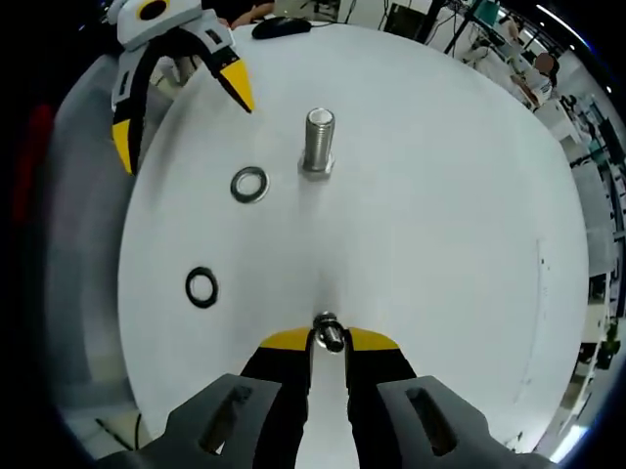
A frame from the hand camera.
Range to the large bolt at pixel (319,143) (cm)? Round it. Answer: 13 centimeters
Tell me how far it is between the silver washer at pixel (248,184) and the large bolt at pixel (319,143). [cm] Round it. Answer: 8 centimeters
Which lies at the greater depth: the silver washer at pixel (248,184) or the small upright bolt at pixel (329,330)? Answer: The silver washer
